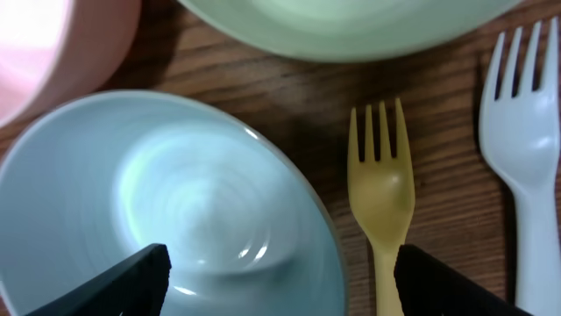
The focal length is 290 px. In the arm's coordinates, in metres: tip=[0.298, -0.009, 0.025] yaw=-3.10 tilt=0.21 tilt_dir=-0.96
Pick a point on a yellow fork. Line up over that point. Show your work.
Yellow fork: pixel (380, 179)
Where the gripper would land: (286, 218)
Error right in the image ≈ 0.037 m
Error up in the image ≈ 0.020 m
Image right, in the arm's axes = (cos(yaw), sin(yaw)) = (cos(-3.10), sin(-3.10)) = (-0.999, -0.042)
Image up, in the arm's axes = (-sin(yaw), cos(yaw)) = (0.042, -0.999)
Move = error right × image right + error up × image up = 0.037 × (-0.999, -0.042) + 0.020 × (0.042, -0.999) = (-0.036, -0.022) m
New position = tip + move = (0.298, -0.009) + (-0.036, -0.022) = (0.262, -0.031) m
Length of the move = √((-0.036)² + (-0.022)²) = 0.042 m
Lined up before moving (within 0.02 m)? 0.042 ≥ 0.02, so no
